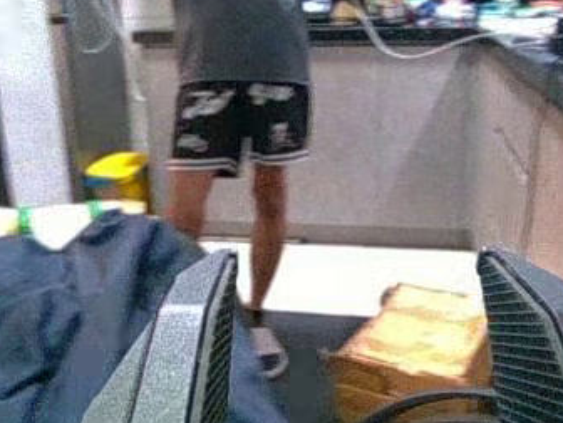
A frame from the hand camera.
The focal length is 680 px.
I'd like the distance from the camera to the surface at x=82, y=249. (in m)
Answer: About 0.486 m
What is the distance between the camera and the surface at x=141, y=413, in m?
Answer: About 0.071 m
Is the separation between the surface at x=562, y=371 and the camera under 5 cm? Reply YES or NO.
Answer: NO
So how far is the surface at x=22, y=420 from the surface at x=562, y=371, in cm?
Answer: About 32.4 cm
